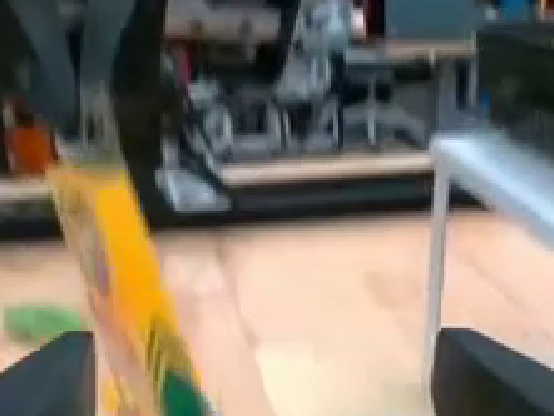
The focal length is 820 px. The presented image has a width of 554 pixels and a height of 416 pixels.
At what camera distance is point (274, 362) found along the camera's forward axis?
47.8 cm

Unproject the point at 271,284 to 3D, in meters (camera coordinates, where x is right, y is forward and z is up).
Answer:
(-0.005, 0.584, -0.055)

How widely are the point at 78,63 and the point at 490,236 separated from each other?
47.6 cm

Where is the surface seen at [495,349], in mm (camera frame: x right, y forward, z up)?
(25, 99, -17)

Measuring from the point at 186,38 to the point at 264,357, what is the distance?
224 mm

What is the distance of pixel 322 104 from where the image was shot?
2.346m

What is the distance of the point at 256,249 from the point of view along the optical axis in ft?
2.122

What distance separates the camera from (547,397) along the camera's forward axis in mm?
85

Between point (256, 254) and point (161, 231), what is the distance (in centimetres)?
9.4

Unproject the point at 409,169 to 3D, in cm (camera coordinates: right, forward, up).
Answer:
(12.3, 78.6, 3.7)

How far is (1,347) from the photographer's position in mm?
491

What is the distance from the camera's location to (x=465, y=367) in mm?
98

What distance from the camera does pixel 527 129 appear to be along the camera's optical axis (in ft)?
1.234

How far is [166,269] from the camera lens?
1.994 ft

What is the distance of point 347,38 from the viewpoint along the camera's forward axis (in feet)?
7.526
